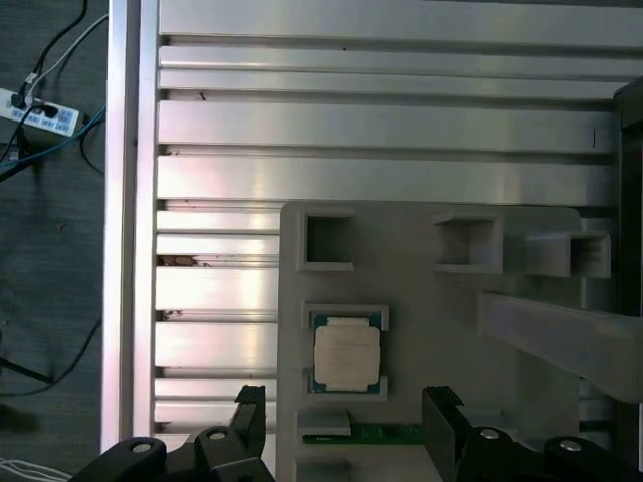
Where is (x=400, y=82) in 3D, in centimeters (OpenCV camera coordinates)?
(5.8, -11.9, 28.9)

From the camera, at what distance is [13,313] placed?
3.567ft

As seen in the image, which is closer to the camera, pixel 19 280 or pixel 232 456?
pixel 232 456

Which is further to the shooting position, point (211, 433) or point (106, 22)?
point (106, 22)

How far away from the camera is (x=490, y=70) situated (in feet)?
0.956

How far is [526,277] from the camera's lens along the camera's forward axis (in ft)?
0.934

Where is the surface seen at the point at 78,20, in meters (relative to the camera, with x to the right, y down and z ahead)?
(-0.679, -0.631, 1.099)

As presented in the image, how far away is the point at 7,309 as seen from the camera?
108.7cm

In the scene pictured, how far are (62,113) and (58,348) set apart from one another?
647 mm

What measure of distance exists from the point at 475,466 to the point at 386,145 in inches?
9.15

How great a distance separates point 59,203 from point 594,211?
4.026 ft

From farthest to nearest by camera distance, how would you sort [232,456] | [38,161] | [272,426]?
[38,161] > [272,426] > [232,456]

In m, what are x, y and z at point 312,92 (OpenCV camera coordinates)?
(-0.006, -0.111, 0.287)

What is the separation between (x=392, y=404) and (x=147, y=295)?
0.190 m

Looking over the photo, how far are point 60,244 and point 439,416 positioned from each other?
1.233 metres

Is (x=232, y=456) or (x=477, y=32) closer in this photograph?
(x=232, y=456)

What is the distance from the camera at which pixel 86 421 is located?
1.093m

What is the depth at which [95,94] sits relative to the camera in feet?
3.603

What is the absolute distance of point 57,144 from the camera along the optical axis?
1083mm

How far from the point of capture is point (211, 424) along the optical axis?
11.15 inches

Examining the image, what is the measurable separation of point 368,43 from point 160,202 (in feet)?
0.626

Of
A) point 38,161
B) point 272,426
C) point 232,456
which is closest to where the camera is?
point 232,456

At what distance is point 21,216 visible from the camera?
108.8cm
